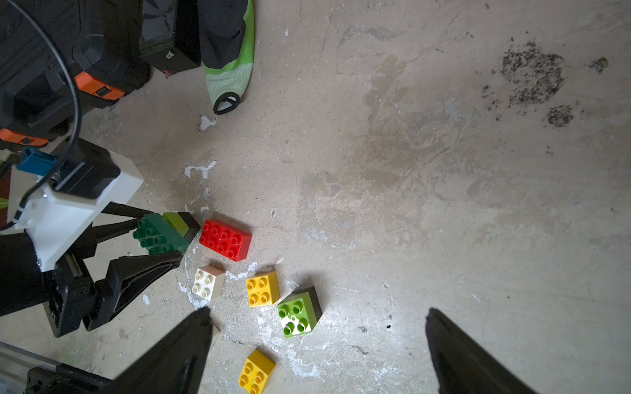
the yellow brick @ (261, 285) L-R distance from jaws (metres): 0.063 left
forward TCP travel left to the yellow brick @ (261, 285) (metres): 0.128
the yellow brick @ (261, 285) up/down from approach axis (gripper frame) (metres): 0.117 down
